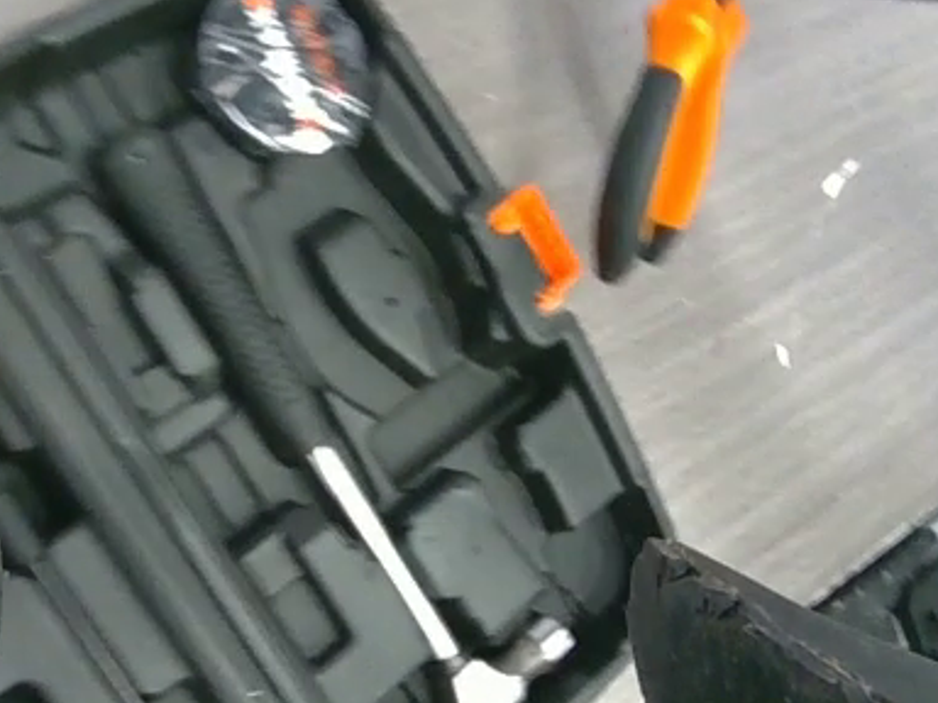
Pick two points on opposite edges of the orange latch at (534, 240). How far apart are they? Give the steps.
Real size ≈ 4.0 cm
Endpoints: (508, 196), (567, 294)
Apparent size = sqrt((567 - 508)^2 + (294 - 196)^2) = 114 px
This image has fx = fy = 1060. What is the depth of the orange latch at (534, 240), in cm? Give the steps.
Depth = focal length * real size / apparent size = 1060 * 4.0 / 114 = 37.2 cm
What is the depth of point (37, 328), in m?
0.270
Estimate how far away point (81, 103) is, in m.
0.307
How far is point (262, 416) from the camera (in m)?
0.310
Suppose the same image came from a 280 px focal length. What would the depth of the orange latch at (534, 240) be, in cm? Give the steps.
Depth = focal length * real size / apparent size = 280 * 4.0 / 114 = 9.8 cm
